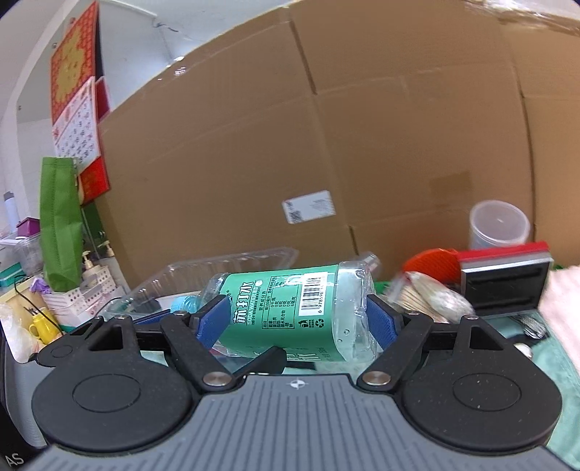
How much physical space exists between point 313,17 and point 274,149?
9.02 inches

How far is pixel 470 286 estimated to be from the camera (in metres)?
0.292

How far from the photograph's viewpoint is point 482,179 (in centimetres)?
34.8

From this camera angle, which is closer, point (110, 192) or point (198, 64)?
point (198, 64)

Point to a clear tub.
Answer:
(498, 225)

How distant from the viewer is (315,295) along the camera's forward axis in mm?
131

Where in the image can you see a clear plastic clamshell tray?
(192,275)

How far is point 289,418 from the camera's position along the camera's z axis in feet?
0.146

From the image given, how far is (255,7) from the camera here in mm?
1206

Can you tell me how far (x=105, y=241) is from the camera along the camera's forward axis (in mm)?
691

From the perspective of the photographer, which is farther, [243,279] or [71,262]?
[71,262]

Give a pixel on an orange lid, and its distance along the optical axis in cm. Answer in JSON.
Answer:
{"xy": [431, 261], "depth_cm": 34.9}

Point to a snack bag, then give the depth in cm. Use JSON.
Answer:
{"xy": [431, 297], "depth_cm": 29.7}

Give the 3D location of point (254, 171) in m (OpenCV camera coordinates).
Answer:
(-0.073, -0.105, 0.442)

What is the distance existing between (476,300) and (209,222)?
1.550ft

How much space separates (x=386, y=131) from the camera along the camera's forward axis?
364mm

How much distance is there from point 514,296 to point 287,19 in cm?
52.7

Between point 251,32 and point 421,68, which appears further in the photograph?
point 251,32

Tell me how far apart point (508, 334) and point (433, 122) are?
12.50 inches

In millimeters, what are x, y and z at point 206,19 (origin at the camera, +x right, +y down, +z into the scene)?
(-561, -1315, 1199)

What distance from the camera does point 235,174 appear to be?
453mm
